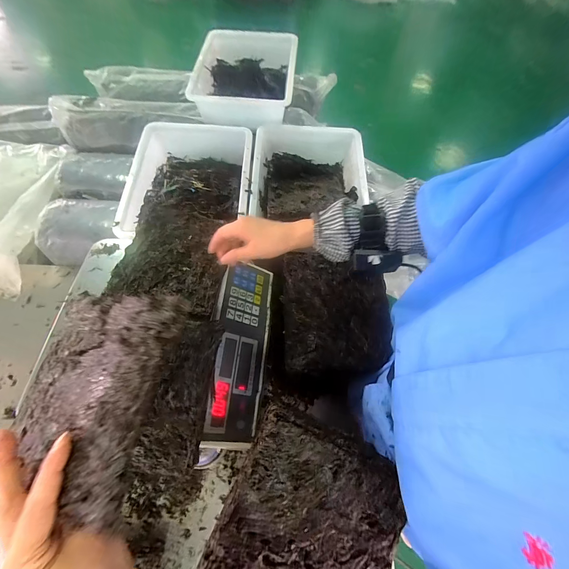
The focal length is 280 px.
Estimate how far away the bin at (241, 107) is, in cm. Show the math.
Edge pixels: (187, 83), (293, 83)
Actual span ≈ 32.5 cm
Apparent span = 293 - 187 = 106 px
Distance = focal length · actual span / apparent span = 280 · 32.5 / 106 = 85.8 cm
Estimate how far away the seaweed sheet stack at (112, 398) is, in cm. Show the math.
Edge pixels: (139, 295), (57, 533)
Actual span ≈ 22.4 cm
Apparent span = √((139 - 57)² + (533 - 295)²) = 252 px
Distance = focal length · actual span / apparent span = 280 · 22.4 / 252 = 24.9 cm
